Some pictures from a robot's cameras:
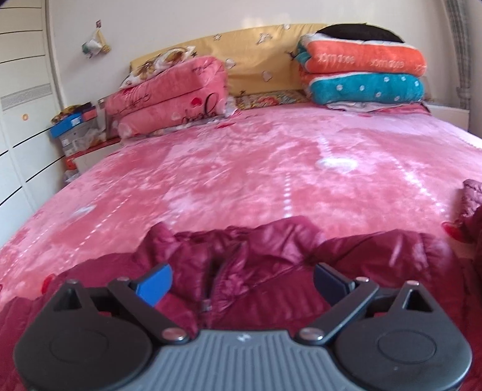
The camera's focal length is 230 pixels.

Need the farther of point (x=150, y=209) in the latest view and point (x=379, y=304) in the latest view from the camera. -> point (x=150, y=209) in the latest view
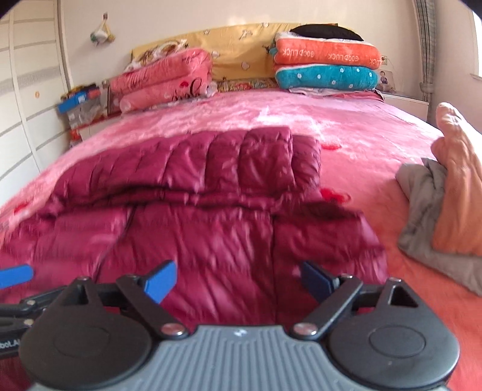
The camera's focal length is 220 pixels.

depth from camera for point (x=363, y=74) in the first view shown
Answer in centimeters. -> 86.2
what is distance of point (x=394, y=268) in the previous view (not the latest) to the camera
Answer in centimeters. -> 13.0
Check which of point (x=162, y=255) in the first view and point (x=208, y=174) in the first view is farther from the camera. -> point (x=208, y=174) in the first view
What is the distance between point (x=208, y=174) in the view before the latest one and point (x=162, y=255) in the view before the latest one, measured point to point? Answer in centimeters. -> 28.0
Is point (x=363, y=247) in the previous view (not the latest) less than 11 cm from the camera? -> No
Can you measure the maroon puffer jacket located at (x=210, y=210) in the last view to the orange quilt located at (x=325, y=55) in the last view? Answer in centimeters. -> 126.4
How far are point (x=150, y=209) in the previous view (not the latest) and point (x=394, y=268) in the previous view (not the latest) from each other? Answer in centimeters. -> 36.5
